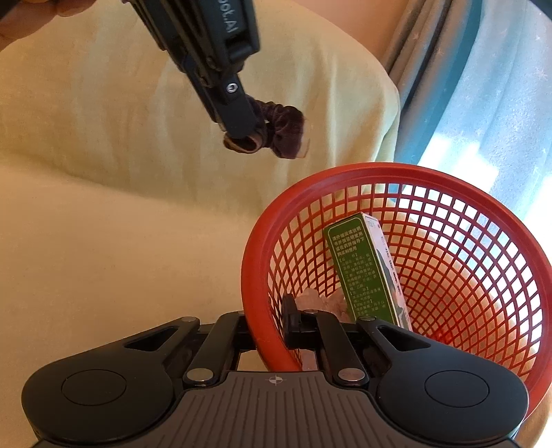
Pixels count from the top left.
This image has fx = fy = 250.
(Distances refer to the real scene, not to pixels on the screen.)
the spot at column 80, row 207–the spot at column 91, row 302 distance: 16.4 cm
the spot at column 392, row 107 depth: 47.6 cm
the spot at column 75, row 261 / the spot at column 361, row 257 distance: 26.9 cm
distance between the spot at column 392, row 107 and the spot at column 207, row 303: 55.2 cm
